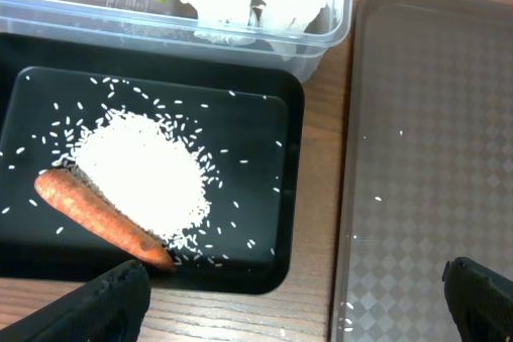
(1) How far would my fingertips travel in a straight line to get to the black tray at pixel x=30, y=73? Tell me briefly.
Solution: It measures 333 millimetres.
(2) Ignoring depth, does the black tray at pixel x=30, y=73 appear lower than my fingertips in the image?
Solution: No.
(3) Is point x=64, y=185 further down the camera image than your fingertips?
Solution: No.
